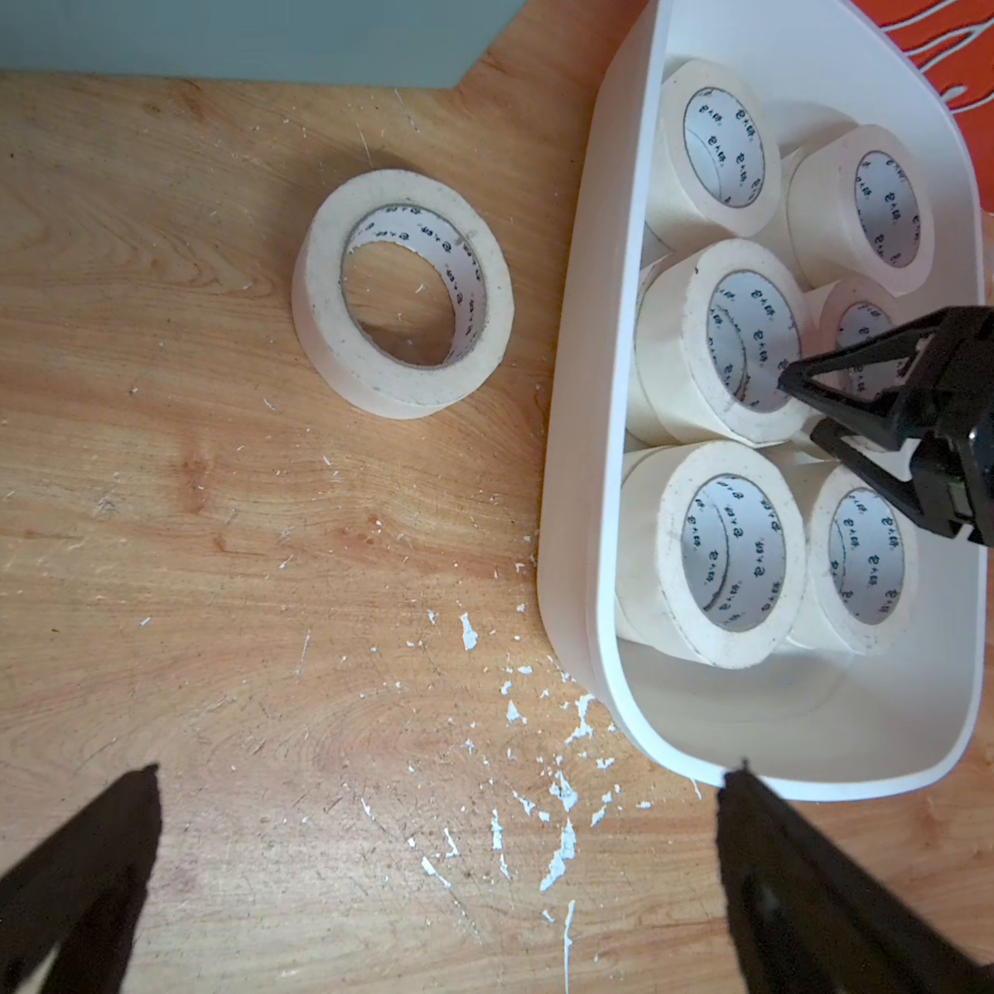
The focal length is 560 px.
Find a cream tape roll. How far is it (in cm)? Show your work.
Pixel: (861, 219)
Endpoints: (839, 137), (875, 281)
Size in pixels = sqrt((875 - 839)^2 + (281 - 137)^2) = 148 px
Physical size: about 9.9 cm
Distance = focal length * physical size / size in pixels = 560 * 9.9 / 148 = 37.5 cm
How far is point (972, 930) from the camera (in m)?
0.489
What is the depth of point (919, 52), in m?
0.492
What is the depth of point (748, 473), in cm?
31.5
